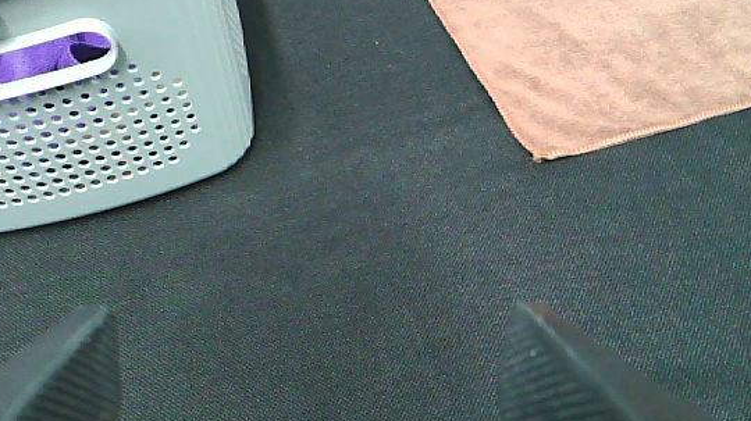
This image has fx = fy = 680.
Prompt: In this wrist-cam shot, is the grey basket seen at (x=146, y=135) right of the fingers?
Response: no

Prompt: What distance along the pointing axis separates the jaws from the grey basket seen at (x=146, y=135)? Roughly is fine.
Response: 30 centimetres

